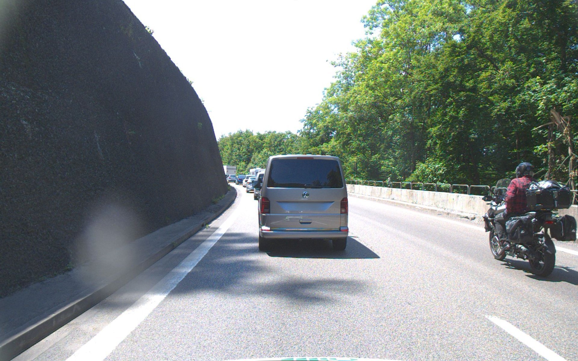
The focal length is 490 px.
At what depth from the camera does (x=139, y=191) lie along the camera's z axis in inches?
457

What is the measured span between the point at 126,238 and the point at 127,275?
285 cm

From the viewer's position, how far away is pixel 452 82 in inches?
1215

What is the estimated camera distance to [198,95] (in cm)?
3309

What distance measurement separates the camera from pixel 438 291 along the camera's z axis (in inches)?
269

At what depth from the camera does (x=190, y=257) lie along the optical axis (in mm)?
9418

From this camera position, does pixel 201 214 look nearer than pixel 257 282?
No

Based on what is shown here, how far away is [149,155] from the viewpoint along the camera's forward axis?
13585mm

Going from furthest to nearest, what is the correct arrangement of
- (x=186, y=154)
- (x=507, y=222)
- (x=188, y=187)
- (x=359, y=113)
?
1. (x=359, y=113)
2. (x=186, y=154)
3. (x=188, y=187)
4. (x=507, y=222)

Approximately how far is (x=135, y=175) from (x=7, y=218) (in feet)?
19.3

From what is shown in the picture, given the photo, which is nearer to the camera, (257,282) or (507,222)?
(257,282)

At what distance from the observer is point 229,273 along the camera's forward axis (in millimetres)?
7891

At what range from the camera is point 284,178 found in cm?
949

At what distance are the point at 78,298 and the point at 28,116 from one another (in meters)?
2.98

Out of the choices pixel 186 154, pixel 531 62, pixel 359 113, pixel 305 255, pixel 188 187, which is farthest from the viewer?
pixel 359 113

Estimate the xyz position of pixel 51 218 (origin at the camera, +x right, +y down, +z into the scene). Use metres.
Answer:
(-3.46, 0.56, 6.96)

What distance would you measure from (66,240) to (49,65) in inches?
121

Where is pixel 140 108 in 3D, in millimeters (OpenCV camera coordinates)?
(-4427, -1917, 14074)

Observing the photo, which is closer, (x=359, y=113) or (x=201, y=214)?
(x=201, y=214)

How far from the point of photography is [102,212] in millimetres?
8959

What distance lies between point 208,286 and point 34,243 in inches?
92.5

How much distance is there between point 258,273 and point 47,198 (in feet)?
10.9

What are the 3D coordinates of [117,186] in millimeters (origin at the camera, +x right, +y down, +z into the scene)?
(-3694, 178, 10183)
